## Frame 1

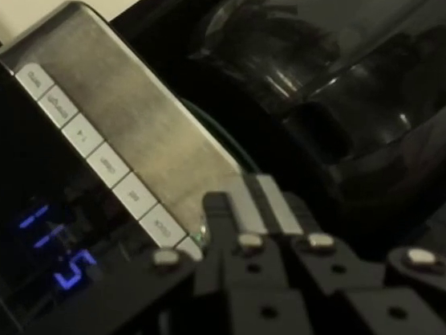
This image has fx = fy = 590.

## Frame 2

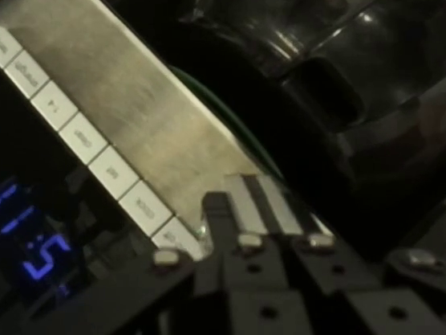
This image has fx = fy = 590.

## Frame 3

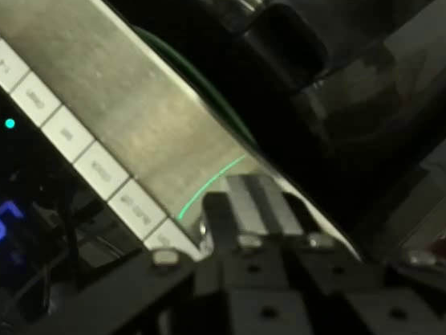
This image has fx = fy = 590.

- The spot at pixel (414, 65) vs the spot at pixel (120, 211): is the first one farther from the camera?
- Yes
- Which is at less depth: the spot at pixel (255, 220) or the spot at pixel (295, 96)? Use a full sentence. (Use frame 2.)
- Depth-wise, of the spot at pixel (255, 220) and the spot at pixel (295, 96), the nearer is the spot at pixel (255, 220).
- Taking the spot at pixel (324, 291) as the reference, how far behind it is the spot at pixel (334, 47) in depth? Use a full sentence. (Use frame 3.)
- The front-to-back separation from the spot at pixel (324, 291) back to the spot at pixel (334, 47) is 4.8 cm.
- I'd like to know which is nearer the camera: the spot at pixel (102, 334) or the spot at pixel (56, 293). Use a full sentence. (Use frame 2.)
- Looking at the spot at pixel (102, 334) and the spot at pixel (56, 293), what sits nearer the lens is the spot at pixel (102, 334).
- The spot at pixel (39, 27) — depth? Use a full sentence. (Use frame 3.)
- The spot at pixel (39, 27) appears at a camera distance of 18.9 cm.
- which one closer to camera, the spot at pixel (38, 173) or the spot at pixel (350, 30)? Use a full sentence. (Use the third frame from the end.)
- From the camera's viewpoint, the closer of the spot at pixel (38, 173) and the spot at pixel (350, 30) is the spot at pixel (38, 173).
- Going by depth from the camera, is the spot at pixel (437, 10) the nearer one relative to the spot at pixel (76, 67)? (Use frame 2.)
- Yes
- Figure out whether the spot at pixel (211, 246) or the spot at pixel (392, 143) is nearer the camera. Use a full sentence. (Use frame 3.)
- Comparing the spot at pixel (392, 143) with the spot at pixel (211, 246), the nearer to the camera is the spot at pixel (211, 246).
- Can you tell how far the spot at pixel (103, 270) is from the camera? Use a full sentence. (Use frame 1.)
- In camera coordinates, the spot at pixel (103, 270) has a depth of 21.2 cm.
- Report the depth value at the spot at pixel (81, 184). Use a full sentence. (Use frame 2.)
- The distance from the camera to the spot at pixel (81, 184) is 19.1 cm.
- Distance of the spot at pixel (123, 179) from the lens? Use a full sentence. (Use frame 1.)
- The scene depth at the spot at pixel (123, 179) is 22.1 cm.
